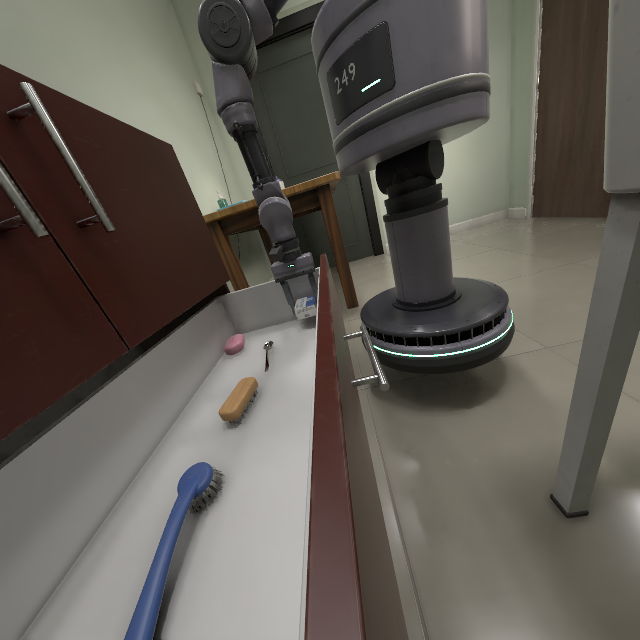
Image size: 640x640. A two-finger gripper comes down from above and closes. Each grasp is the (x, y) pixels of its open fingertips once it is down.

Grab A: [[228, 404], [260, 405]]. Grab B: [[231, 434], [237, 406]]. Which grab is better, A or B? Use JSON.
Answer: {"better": "A", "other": "finger_hits_object"}

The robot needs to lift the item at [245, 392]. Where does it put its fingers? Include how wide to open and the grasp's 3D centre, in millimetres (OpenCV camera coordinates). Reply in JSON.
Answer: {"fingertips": [[216, 423], [253, 415]], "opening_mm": 67, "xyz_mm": [-145, 170, 415]}

